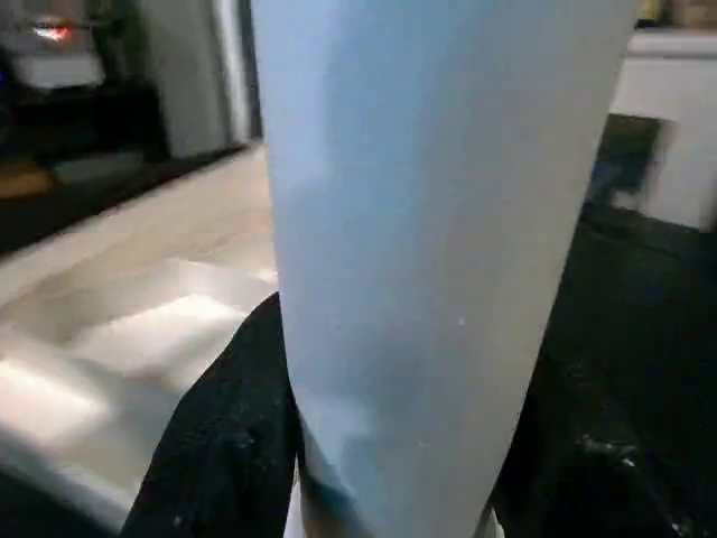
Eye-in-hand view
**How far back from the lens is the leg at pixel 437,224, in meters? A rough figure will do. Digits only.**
0.05

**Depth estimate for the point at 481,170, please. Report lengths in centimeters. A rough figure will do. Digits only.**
5

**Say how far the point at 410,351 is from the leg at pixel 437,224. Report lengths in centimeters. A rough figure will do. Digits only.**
2

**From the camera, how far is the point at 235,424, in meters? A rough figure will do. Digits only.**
0.06

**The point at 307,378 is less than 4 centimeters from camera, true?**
No.

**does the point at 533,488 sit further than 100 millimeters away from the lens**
No.

